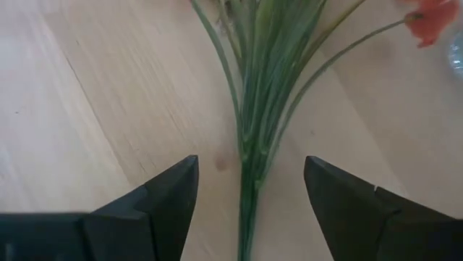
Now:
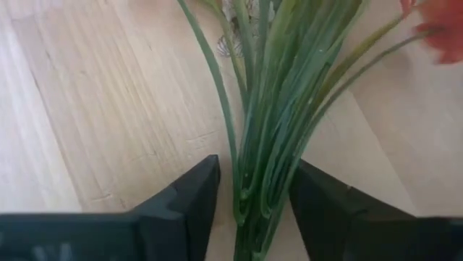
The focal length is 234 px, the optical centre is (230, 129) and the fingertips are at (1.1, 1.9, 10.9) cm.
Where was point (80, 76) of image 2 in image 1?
[106, 59]
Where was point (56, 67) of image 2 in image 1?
[85, 52]
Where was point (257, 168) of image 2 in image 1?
[253, 119]
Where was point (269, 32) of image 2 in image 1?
[257, 11]
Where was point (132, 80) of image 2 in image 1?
[148, 60]
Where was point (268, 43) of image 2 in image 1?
[256, 21]
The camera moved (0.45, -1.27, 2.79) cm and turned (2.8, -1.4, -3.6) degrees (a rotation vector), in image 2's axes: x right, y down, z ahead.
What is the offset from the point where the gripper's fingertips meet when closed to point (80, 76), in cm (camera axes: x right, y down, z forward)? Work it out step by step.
In image 1: (106, 59)
Lens distortion: small
With the camera's turn undone = (106, 59) rotated by (-2.8, 1.4, 3.6) degrees = (119, 65)
Shift in x = 119 - 80 = 39 px
Pixels from centre = 119 - 230 = -111 px
Depth = (focal length × move right - pixels from centre × move ahead) / shift = (234 × 0.45 - (-111) × 2.79) / 39 = (105.3 - (-309.69)) / 39 = 414.99 / 39 = 10.6 cm
Right of the camera = (x - centre x) × depth / focal length = (80 - 230) × 10.6 / 234 = -6.8 cm
Down from the camera = (y - centre y) × depth / focal length = (76 - 129) × 10.6 / 234 = -2.4 cm
From the fingertips = (right, down, depth) - fingertips = (-6.8, -2.4, 10.6) - (1.1, 1.9, 10.9) = (-7.9, -4.3, -0.3) cm
Between the fingers? no
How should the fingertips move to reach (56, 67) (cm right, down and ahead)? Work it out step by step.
In image 1: (85, 52)
Lens distortion: small
With the camera's turn undone = (85, 52) rotated by (-2.8, 1.4, 3.6) degrees = (100, 57)
Shift in x = 100 - 56 = 44 px
Pixels from centre = 100 - 230 = -130 px
Depth = (focal length × move right - pixels from centre × move ahead) / shift = (234 × 0.45 - (-130) × 2.79) / 44 = (105.3 - (-362.7)) / 44 = 468 / 44 = 10.6 cm
Right of the camera = (x - centre x) × depth / focal length = (56 - 230) × 10.6 / 234 = -7.9 cm
Down from the camera = (y - centre y) × depth / focal length = (67 - 129) × 10.6 / 234 = -2.8 cm
From the fingertips = (right, down, depth) - fingertips = (-7.9, -2.8, 10.6) - (1.1, 1.9, 10.9) = (-9.0, -4.7, -0.3) cm
Between the fingers? no
